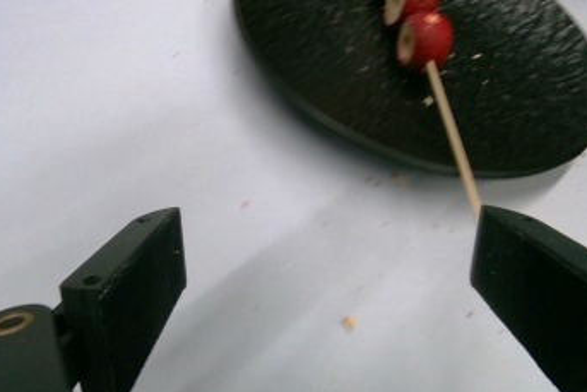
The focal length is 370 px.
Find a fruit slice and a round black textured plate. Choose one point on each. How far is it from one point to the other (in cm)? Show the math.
Fruit slice: at (426, 29), depth ≈ 17.6 cm
Round black textured plate: at (522, 72), depth ≈ 21.0 cm
Gap in the image plane ≈ 6.8 cm
Depth gap = 21.0 - 17.6 = 3.4 cm
Total distance = √(gap in the image plane² + depth gap²) = √(6.8² + 3.4²) = 7.6 cm
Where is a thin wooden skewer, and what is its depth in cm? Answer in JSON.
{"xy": [437, 84], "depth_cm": 18.5}
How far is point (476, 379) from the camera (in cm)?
13.4
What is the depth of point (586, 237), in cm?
17.4
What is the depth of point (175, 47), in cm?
19.2
